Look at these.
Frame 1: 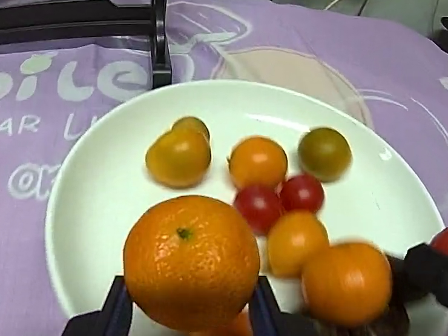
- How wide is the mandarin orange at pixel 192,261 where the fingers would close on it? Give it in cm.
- 4.2cm
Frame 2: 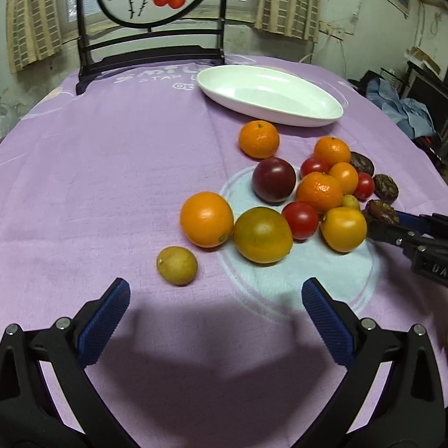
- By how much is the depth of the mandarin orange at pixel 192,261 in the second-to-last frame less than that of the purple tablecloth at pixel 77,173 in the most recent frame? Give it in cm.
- 8.8cm
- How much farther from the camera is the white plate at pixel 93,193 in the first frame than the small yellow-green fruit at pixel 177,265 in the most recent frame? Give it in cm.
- 9.9cm
